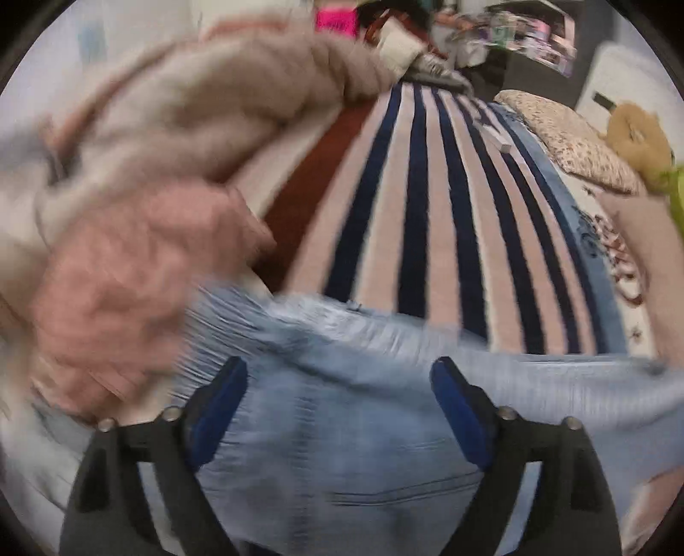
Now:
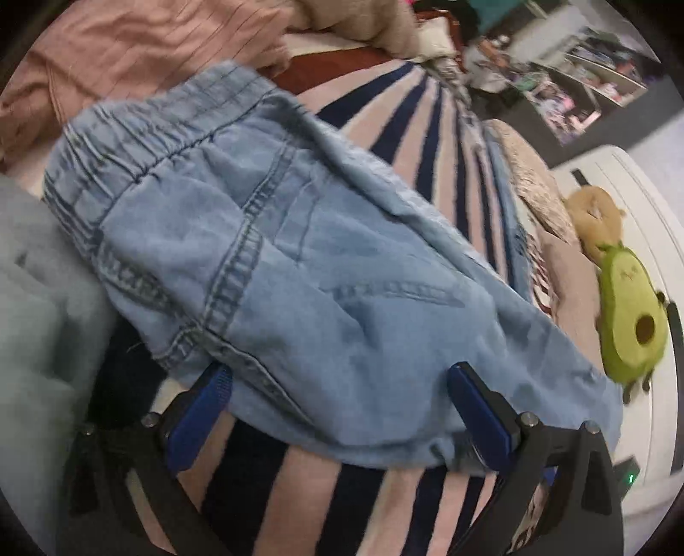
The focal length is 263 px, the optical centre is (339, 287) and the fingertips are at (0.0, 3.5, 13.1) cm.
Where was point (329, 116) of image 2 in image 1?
[346, 246]
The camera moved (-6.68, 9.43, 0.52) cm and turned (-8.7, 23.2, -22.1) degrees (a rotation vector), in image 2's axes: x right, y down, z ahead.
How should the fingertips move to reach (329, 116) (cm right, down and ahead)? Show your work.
In image 1: (346, 246)
Lens distortion: too large to triangulate
Depth by eye: about 24.0 cm
Right of the camera: about -1.0 cm
Down from the camera: about -18.4 cm
Offset = (right, down, depth) - fingertips = (-1.0, -18.4, 24.0) - (0.0, 3.5, 13.1) = (-1.0, -21.9, 10.9) cm
Between the fingers? no
